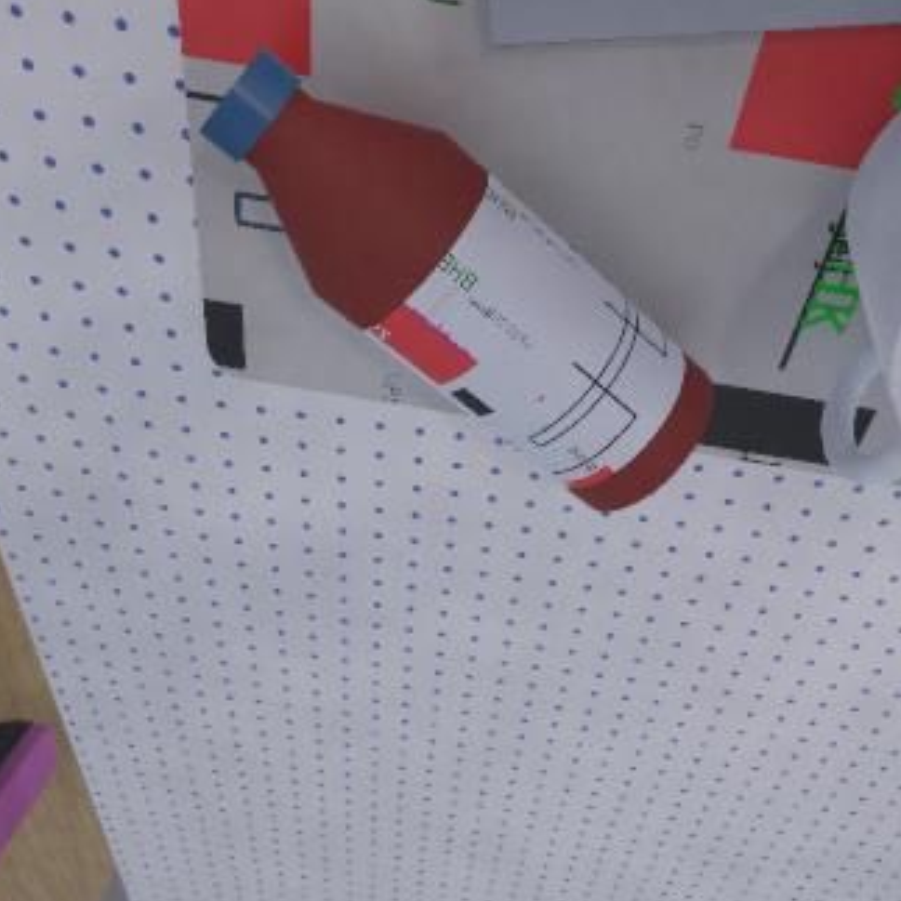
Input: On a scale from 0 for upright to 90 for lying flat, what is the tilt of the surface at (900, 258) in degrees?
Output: 2
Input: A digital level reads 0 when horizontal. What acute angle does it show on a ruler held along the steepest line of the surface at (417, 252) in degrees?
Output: 26
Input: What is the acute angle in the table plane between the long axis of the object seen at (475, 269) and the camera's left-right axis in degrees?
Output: 41
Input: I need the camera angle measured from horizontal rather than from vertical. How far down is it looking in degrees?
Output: 48
